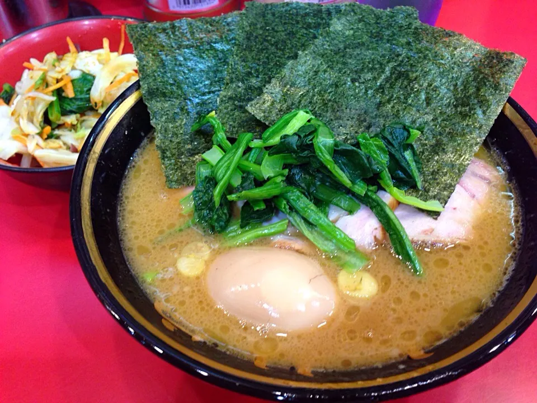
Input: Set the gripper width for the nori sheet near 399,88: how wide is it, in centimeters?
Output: ~10.1 centimeters
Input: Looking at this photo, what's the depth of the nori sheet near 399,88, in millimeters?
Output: ~254 millimeters
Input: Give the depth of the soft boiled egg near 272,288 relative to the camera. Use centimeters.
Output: ~22.1 centimeters
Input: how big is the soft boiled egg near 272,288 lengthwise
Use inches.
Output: ~2.1 inches
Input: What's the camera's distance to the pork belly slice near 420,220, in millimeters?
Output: ~243 millimeters
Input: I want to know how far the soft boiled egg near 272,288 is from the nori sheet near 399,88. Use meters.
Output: ~0.109 meters
